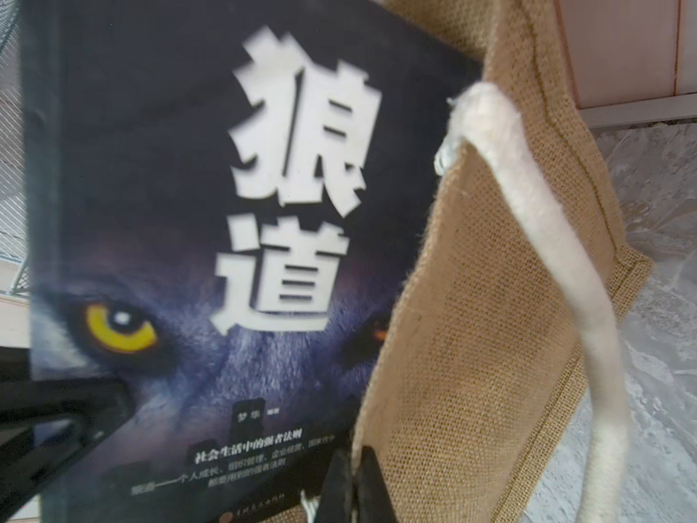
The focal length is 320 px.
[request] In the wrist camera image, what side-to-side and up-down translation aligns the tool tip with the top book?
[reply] left: 3.3 cm, up: 8.3 cm
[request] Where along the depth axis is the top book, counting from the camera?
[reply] about 8.6 cm
